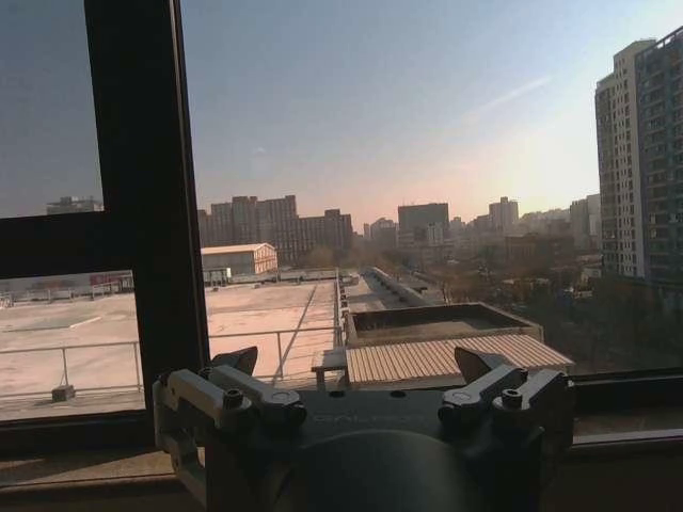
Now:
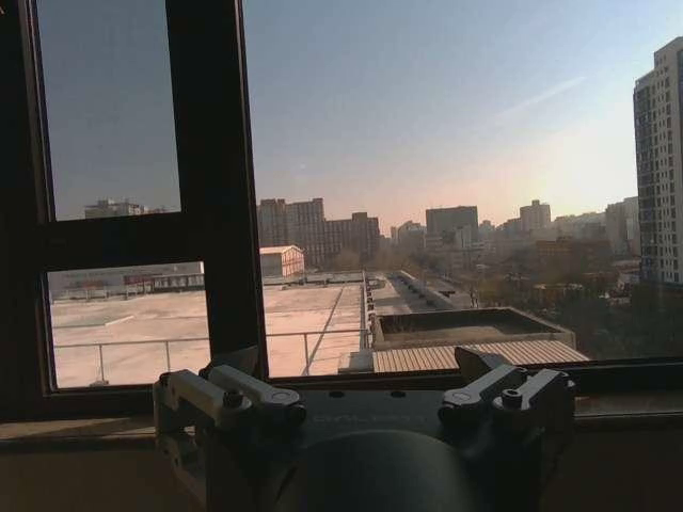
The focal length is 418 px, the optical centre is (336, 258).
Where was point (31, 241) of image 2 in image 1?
out of view
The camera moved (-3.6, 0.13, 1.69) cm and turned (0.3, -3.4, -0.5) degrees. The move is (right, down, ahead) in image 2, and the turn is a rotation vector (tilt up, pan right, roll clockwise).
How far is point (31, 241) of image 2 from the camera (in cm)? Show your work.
Same point in image 1: out of view, so can't triangulate
Estimated depth ≈ 100.6 cm
